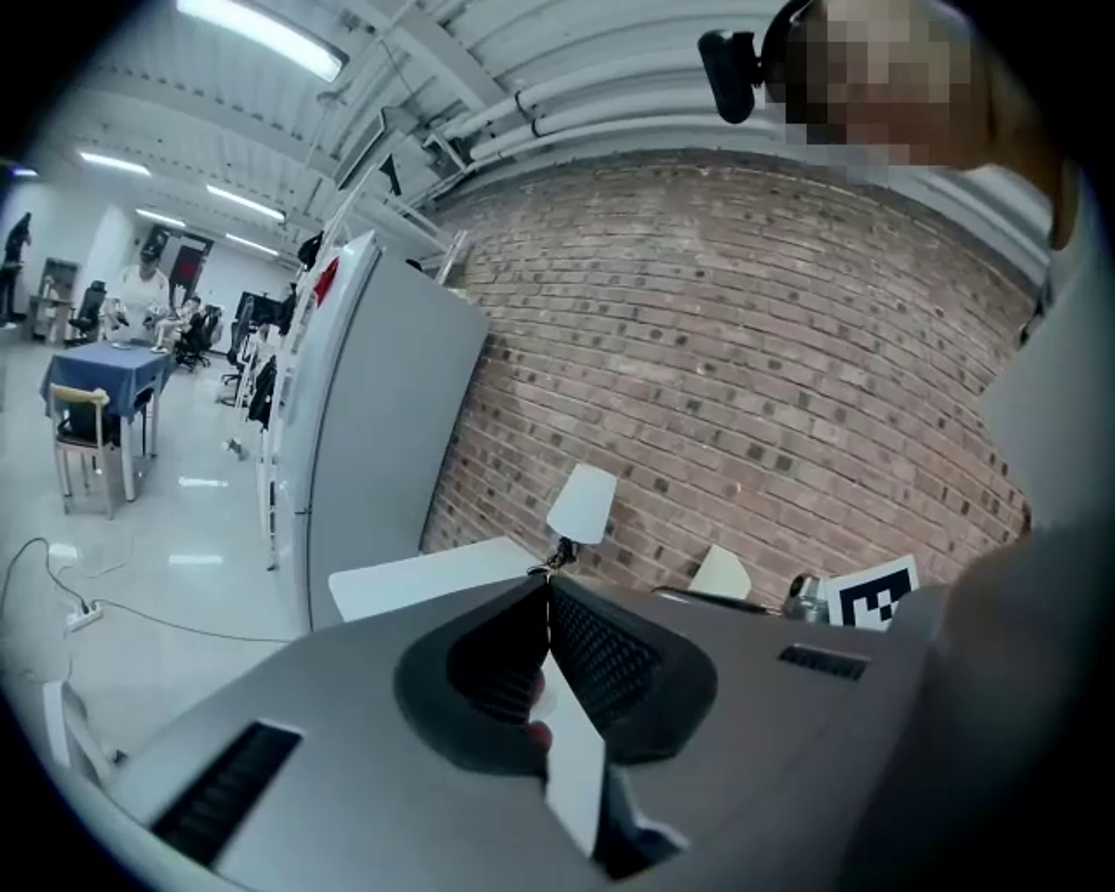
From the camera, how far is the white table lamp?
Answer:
655 mm
